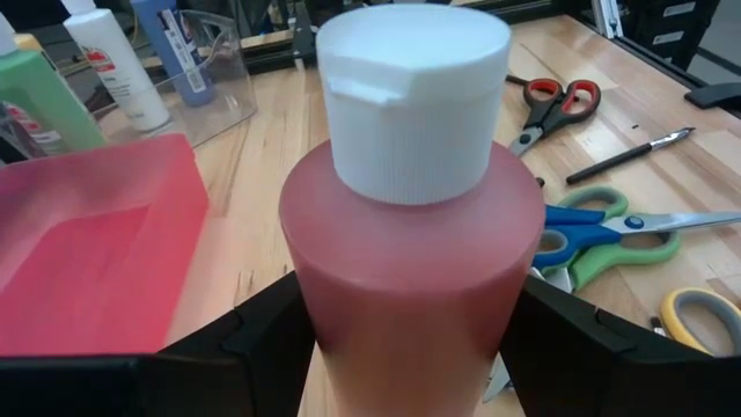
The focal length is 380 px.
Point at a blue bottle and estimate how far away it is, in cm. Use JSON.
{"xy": [174, 39], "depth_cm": 47.8}
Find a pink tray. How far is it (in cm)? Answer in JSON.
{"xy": [104, 207], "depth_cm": 38.1}
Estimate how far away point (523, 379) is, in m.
0.08
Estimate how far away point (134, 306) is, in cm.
22.9
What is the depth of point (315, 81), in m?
0.54
